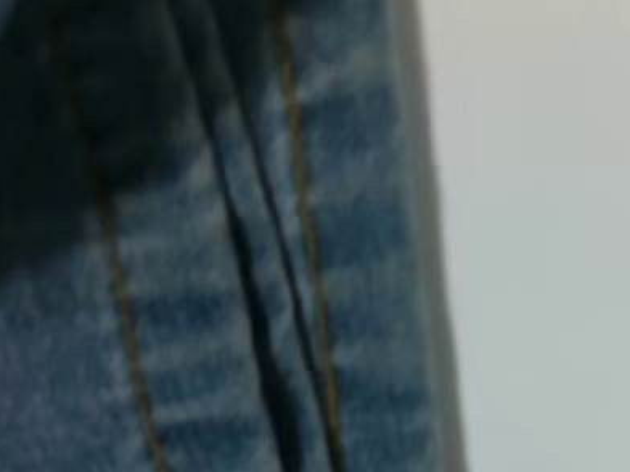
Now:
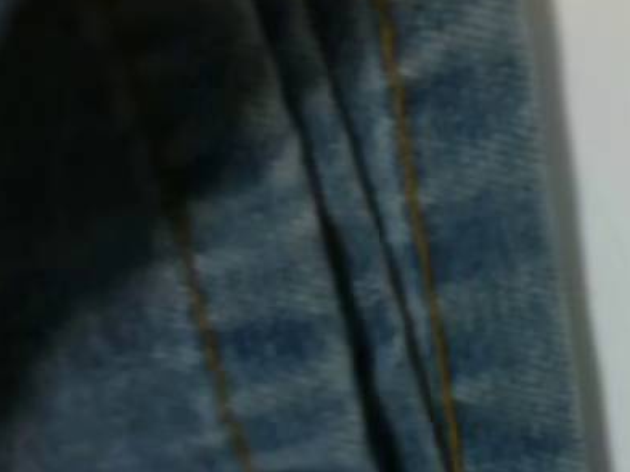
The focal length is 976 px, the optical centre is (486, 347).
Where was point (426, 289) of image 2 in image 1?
[313, 273]
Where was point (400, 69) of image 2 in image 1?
[297, 94]
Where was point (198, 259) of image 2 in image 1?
[122, 241]
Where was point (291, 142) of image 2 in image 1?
[205, 149]
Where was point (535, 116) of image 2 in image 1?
[405, 138]
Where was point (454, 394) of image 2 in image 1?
[333, 358]
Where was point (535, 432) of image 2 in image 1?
[397, 390]
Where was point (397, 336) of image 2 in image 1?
[287, 310]
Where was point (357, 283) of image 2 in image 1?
[256, 266]
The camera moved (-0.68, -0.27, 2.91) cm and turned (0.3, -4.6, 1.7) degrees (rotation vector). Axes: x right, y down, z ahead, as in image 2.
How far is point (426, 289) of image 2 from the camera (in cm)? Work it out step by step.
Same point in image 1: (313, 273)
Lens distortion: small
Corrected for the turn = (313, 273) rotated by (-0.3, 4.6, -1.7) degrees = (391, 283)
Parallax in x = 391 - 426 = -35 px
Pixels from centre = 391 - 486 = -95 px
Depth = (focal length · move right - pixels from centre · move ahead) / parallax = (976 · (-0.68) - (-95) · 2.91) / (-35) = (-663.68 - (-276.45)) / (-35) = -387.23 / (-35) = 11.1 cm
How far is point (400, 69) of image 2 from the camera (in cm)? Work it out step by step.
Same point in image 1: (297, 94)
Lens distortion: small
Corrected for the turn = (297, 94) rotated by (-0.3, 4.6, -1.7) degrees = (370, 107)
Parallax in y = 107 - 69 = 38 px
Pixels from centre = 107 - 347 = -240 px
Depth = (focal length · move down - pixels from centre · move ahead) / parallax = (976 · (-0.27) - (-240) · 2.91) / 38 = (-263.52 - (-698.4)) / 38 = 434.88 / 38 = 11.4 cm
